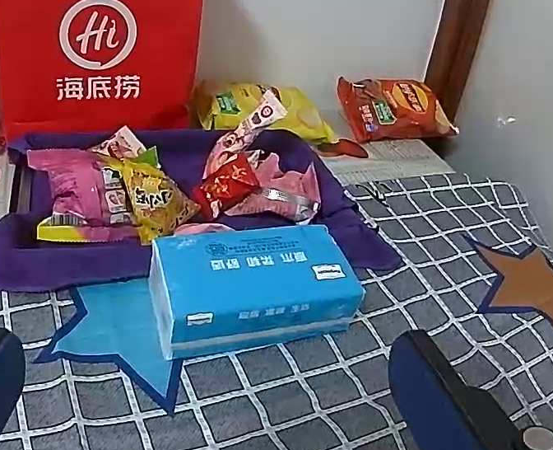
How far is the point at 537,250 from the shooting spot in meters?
0.589

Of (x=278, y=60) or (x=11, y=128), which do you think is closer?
(x=11, y=128)

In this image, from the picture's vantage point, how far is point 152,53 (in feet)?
1.725

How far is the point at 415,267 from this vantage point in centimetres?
51.5

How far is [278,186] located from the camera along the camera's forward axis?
1.651 feet

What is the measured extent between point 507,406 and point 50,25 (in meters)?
0.570

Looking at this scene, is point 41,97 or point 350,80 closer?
point 41,97

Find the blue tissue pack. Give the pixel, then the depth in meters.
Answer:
(253, 288), 0.374 meters

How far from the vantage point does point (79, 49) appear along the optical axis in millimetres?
492

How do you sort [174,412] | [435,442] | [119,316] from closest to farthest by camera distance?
[435,442]
[174,412]
[119,316]

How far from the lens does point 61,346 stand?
357 mm

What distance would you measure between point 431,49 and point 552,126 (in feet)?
0.873

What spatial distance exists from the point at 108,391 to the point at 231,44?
20.30 inches

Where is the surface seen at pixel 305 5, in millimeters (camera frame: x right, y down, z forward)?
(49, -318, 692)

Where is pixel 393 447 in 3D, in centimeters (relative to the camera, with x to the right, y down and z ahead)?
(9.0, 16.3, 34.2)

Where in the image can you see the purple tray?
(19, 251)

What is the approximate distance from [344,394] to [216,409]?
0.102m

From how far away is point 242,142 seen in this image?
544 mm

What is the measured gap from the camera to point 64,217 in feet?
1.405
